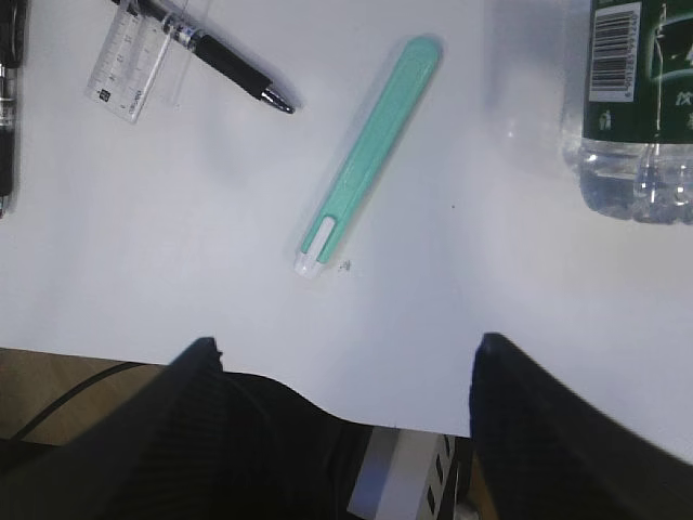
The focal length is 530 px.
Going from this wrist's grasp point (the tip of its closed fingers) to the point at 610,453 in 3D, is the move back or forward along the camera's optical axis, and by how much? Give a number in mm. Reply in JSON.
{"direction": "back", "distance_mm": 48}

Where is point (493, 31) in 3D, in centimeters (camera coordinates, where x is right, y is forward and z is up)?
(6.2, 23.1, 9.0)

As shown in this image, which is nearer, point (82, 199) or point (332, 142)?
point (332, 142)

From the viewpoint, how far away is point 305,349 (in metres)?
0.305

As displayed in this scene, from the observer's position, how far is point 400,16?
238 millimetres

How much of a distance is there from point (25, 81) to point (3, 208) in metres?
0.078

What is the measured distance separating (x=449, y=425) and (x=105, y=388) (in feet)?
4.832

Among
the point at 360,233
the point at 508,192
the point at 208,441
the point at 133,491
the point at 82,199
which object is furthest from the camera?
the point at 82,199

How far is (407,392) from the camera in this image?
11.72 inches

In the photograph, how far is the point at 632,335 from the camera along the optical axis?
25.6cm

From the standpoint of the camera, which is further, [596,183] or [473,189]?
[473,189]

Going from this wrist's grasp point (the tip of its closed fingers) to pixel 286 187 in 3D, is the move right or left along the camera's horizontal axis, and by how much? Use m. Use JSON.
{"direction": "left", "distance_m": 0.031}

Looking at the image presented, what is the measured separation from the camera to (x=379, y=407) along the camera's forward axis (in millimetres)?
305

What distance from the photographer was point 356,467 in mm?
654

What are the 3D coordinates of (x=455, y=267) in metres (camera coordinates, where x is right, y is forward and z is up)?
(0.054, 0.268, -0.014)

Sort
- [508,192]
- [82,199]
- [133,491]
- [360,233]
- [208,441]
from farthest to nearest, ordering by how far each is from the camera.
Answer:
[82,199] > [360,233] > [508,192] > [208,441] > [133,491]

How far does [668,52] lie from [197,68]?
0.671 ft

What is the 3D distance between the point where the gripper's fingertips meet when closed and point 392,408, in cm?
19.7

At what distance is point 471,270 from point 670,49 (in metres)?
0.130

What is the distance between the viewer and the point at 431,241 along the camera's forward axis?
266mm

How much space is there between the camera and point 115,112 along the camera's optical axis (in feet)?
0.872

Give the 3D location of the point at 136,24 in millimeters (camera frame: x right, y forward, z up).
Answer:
(-102, 258, 104)

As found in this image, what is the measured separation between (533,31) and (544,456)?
0.639 ft

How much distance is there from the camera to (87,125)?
0.967 feet

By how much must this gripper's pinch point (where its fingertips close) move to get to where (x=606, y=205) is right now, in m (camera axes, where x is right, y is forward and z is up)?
(0.097, 0.078, 0.038)

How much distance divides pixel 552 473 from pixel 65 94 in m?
0.304
